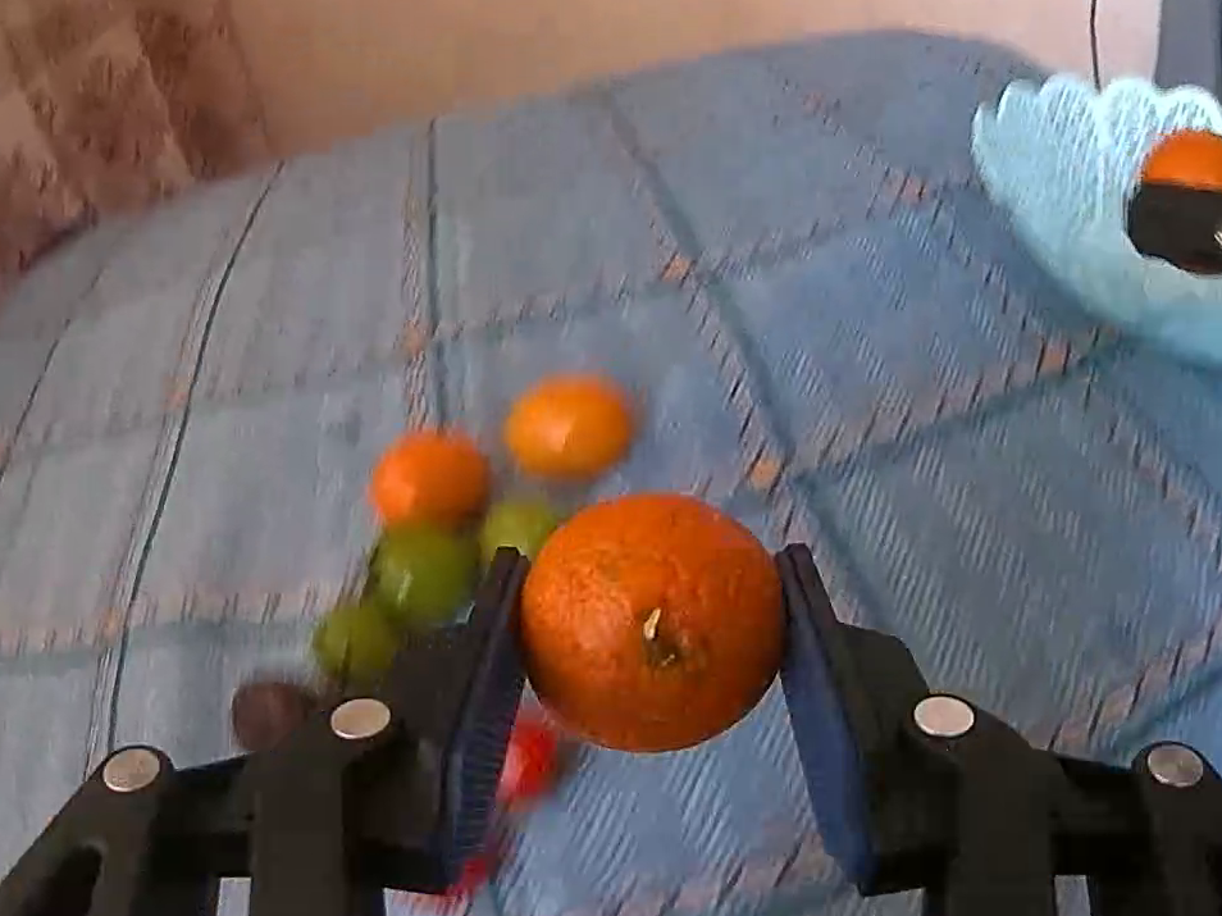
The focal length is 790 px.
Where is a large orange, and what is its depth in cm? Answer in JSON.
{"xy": [648, 610], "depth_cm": 9.7}
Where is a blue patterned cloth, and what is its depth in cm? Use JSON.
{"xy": [1104, 541], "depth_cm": 22.2}
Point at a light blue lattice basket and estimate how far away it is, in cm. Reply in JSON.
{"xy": [1061, 154], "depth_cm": 35.1}
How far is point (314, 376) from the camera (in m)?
0.34
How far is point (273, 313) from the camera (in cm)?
37.8
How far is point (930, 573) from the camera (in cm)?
23.0
